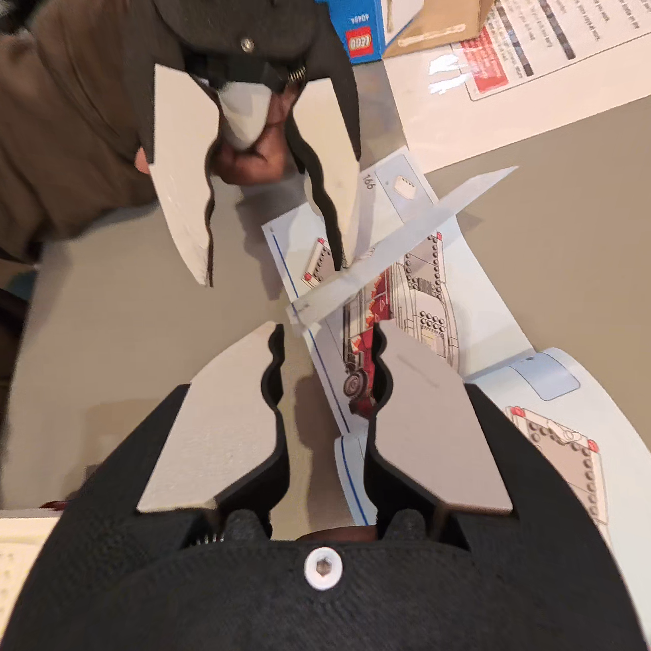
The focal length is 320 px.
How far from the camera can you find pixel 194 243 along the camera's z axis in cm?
15.6

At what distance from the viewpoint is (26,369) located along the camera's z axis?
1.037 ft

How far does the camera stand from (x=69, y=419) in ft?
0.927

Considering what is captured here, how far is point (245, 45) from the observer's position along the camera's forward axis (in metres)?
0.155

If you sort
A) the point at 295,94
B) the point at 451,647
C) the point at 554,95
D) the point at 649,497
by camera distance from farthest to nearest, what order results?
1. the point at 554,95
2. the point at 295,94
3. the point at 649,497
4. the point at 451,647

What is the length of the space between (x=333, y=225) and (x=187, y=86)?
0.287ft

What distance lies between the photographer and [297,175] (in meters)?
0.281

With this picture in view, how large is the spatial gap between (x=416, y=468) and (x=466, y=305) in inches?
6.32

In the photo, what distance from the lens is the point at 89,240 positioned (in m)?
0.340

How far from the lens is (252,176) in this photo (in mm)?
220

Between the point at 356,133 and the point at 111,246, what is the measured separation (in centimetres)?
27.4

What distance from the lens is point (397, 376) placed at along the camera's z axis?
0.095 m

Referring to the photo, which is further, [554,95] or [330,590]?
[554,95]

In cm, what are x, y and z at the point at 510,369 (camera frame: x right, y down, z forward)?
(9.6, 2.3, 16.2)

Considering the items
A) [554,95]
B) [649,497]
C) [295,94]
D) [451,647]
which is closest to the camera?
[451,647]

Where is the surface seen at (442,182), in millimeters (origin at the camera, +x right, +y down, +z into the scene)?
(85, -102, 237)

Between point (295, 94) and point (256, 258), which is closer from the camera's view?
point (295, 94)

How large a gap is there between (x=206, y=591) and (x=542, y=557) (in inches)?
2.16

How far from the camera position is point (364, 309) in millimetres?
223

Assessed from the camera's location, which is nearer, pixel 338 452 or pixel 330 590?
pixel 330 590

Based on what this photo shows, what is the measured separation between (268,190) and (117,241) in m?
0.165

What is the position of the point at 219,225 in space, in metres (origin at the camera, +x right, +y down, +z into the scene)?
(-0.092, -0.088, 0.292)

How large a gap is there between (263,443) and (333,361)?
14.8cm
